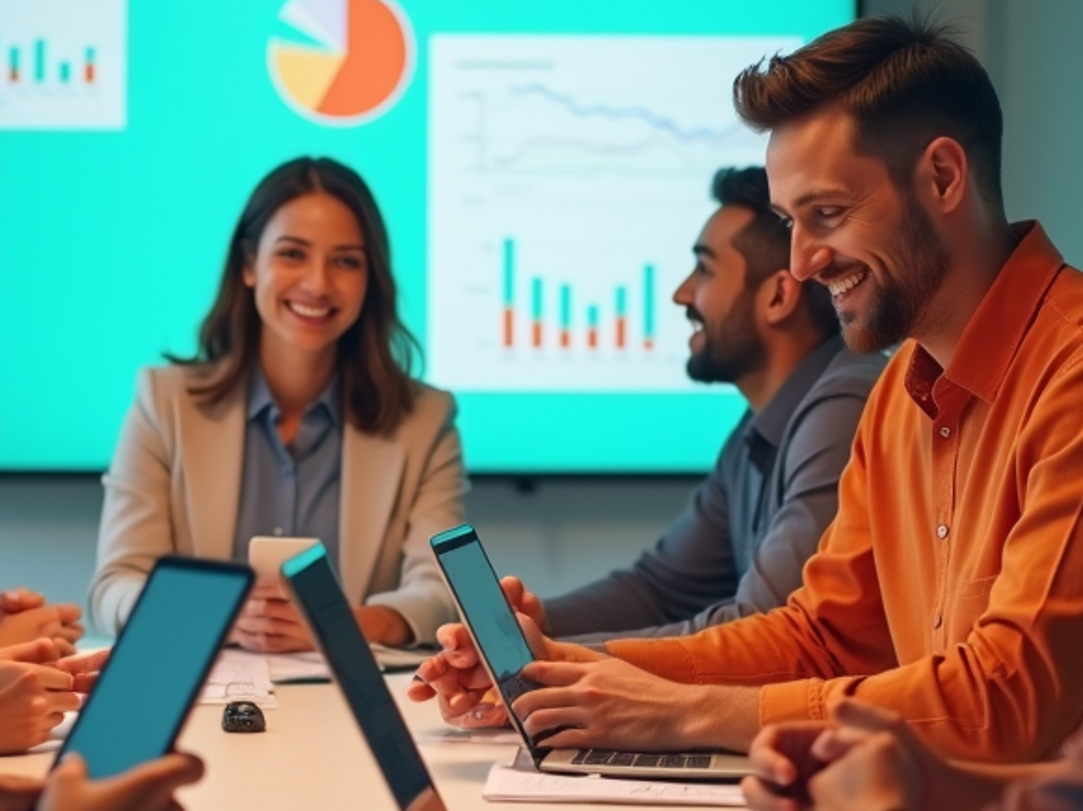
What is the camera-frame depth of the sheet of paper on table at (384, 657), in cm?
314.8
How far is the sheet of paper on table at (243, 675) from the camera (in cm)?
286.9
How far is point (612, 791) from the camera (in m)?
2.10
